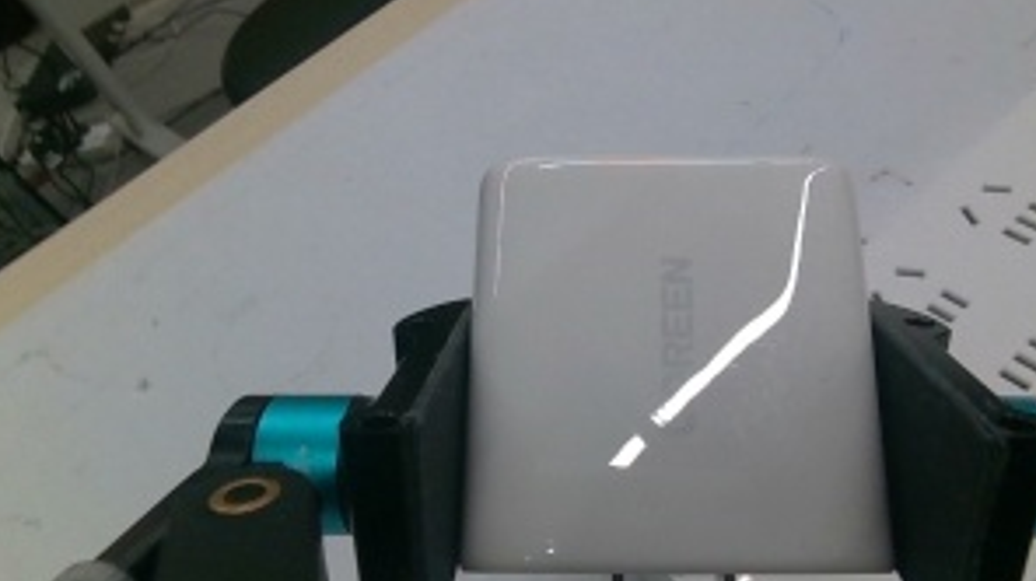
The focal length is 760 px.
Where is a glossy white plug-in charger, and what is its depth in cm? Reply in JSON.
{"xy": [673, 453], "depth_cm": 7.3}
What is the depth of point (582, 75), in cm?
35.2
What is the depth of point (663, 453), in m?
0.073
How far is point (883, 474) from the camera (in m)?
0.076
